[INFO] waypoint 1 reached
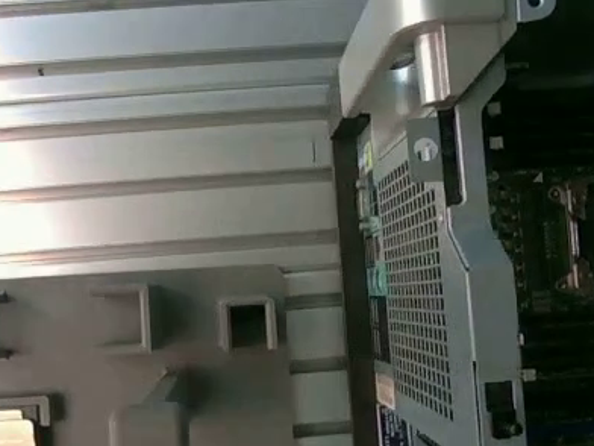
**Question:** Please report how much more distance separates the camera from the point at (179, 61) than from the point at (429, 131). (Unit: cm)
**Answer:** 15.0 cm

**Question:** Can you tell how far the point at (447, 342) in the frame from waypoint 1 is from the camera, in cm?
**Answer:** 23.4 cm

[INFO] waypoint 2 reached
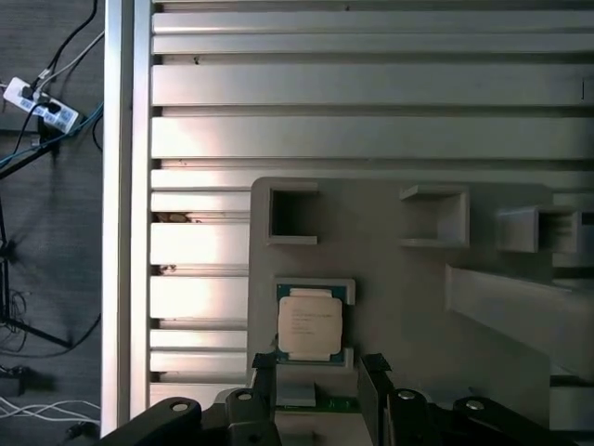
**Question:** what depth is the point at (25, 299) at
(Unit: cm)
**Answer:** 110.7 cm

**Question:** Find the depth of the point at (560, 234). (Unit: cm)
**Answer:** 23.1 cm

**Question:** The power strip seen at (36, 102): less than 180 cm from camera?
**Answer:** yes

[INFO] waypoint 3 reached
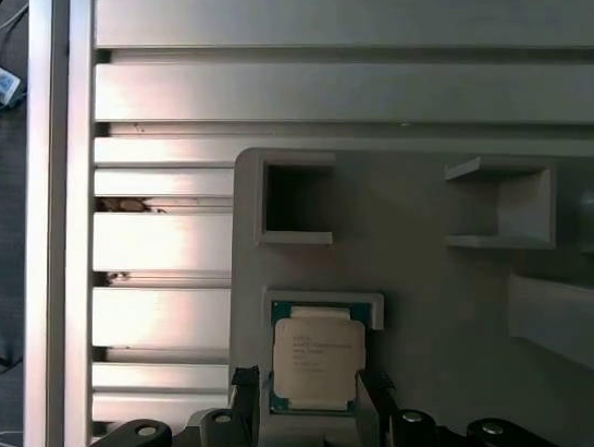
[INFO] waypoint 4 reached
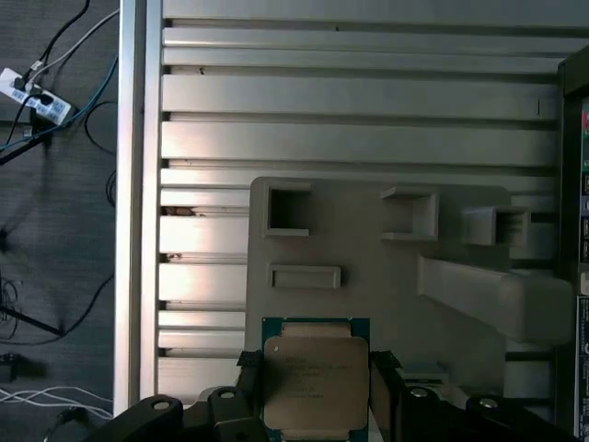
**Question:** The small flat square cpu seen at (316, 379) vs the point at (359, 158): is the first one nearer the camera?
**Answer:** yes

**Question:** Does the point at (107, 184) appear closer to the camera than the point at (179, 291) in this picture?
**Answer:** no

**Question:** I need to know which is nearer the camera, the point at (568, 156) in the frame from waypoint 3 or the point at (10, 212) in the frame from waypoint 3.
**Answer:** the point at (568, 156) in the frame from waypoint 3

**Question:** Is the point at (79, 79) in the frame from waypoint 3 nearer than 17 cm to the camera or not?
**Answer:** no

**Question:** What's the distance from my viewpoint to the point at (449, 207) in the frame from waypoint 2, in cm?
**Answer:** 24.1 cm

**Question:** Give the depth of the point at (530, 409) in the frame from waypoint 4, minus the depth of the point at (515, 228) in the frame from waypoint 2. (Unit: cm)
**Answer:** 6.8 cm

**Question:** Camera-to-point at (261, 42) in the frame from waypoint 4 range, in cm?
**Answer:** 30.5 cm

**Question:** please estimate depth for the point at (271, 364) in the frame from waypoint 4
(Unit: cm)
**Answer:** 14.2 cm

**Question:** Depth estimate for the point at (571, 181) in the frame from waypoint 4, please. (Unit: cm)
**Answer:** 28.9 cm

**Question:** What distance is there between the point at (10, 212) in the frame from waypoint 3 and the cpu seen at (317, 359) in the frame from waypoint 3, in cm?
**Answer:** 110.7 cm

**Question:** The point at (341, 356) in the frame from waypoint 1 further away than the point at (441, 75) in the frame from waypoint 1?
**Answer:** yes

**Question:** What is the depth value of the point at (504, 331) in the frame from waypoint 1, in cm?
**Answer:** 21.1 cm

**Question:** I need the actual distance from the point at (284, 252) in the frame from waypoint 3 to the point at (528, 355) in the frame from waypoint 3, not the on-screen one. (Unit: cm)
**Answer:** 13.4 cm

